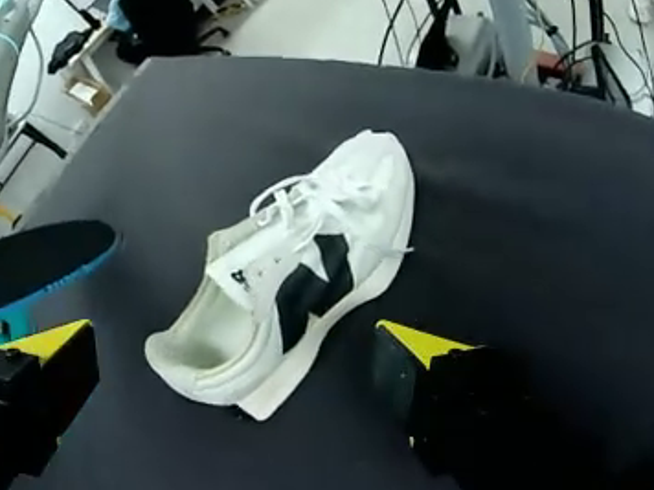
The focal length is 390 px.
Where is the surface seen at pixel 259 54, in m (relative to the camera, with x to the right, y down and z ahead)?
(-0.389, -1.201, 2.210)

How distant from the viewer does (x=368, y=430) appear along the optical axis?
0.284 meters

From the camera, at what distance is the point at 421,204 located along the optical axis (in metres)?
0.357

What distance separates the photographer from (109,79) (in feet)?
8.159

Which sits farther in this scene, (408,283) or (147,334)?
(147,334)

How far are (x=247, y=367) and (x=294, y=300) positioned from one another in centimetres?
6.2

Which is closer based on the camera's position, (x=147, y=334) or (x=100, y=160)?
(x=147, y=334)

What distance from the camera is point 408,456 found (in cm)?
26.1

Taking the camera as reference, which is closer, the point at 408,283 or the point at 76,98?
the point at 408,283

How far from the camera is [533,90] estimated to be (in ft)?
1.128

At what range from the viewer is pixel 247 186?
1.578 feet

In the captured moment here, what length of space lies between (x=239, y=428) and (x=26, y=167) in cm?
339.3

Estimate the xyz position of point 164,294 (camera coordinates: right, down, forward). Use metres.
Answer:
(-0.200, 0.067, 0.455)

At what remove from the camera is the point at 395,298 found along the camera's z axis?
0.328 metres

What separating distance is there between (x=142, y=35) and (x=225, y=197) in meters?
2.184

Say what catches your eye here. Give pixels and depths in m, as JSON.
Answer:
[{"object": "shoe", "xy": [285, 276], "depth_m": 0.283}]

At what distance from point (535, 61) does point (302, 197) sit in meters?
0.824

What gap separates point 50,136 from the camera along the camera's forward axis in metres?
2.538
